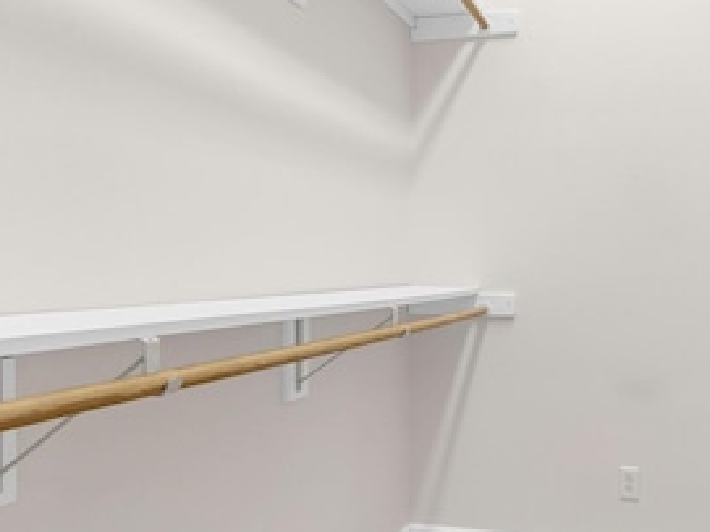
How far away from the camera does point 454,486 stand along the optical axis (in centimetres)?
221

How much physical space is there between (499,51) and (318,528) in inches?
60.4

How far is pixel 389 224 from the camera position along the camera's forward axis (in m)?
2.15

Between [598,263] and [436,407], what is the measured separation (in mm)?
727

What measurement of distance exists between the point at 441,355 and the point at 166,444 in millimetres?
1136

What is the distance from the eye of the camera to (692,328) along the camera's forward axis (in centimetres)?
188

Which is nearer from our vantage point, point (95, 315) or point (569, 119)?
point (95, 315)

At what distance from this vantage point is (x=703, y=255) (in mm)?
1869

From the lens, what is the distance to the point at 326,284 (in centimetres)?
180

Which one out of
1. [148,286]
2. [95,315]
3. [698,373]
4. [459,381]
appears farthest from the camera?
[459,381]

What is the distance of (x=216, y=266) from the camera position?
1.42 meters

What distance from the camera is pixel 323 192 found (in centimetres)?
179

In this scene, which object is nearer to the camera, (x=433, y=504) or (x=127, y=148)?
(x=127, y=148)

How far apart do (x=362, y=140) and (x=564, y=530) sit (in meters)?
1.36

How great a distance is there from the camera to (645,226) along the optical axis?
1.96 metres

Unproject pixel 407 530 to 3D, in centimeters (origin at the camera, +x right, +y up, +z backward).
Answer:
(19, -89, -224)

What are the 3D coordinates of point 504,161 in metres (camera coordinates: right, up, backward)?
(0.50, 0.34, -2.17)

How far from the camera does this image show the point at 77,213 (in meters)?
1.16

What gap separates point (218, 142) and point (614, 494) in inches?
60.2

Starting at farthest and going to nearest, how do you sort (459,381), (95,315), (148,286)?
(459,381)
(148,286)
(95,315)

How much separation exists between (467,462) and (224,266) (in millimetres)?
1177

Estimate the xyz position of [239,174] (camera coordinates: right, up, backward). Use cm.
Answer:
(-21, 18, -149)

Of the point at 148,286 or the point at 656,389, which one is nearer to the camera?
the point at 148,286
